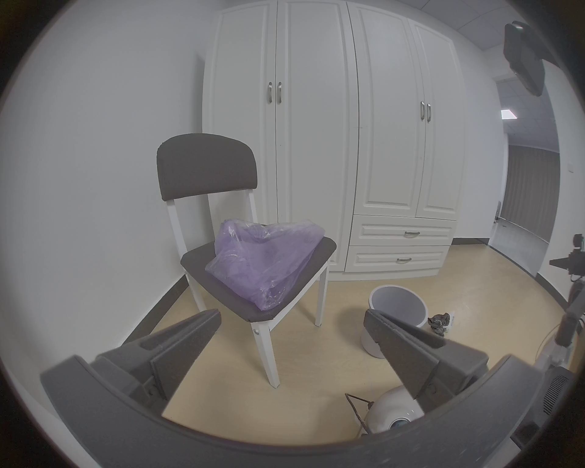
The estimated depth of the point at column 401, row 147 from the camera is 642 mm.
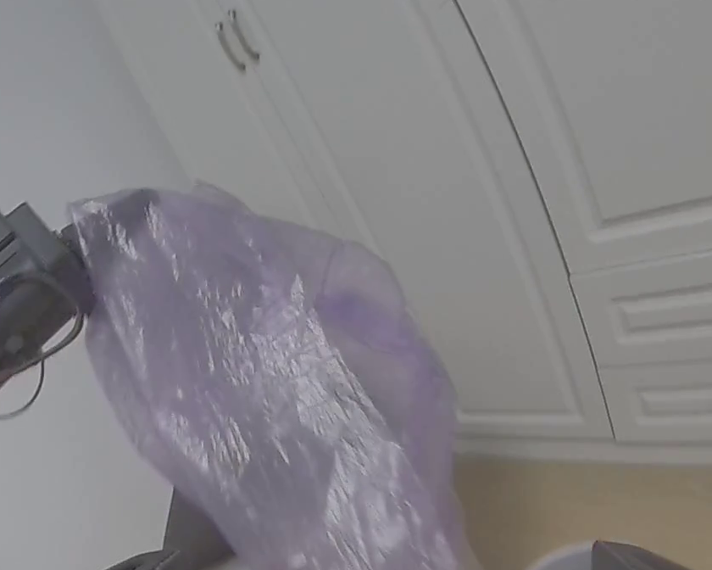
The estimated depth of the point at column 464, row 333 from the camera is 833 mm.
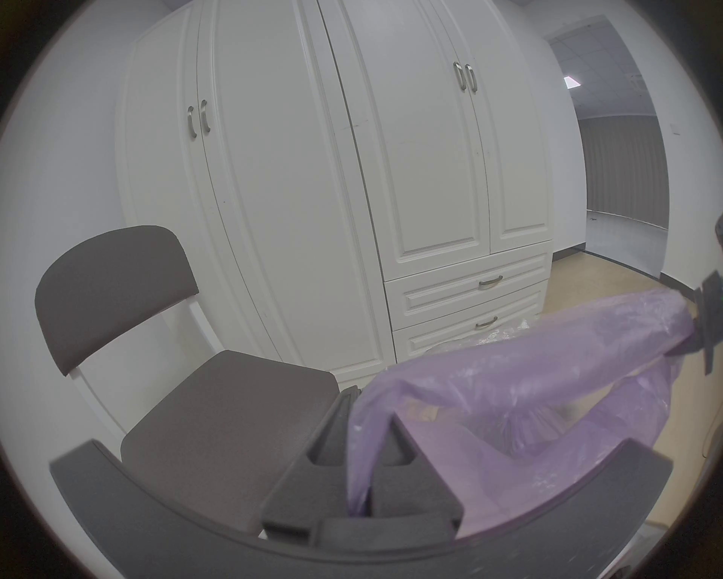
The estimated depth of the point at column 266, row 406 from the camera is 246 mm.
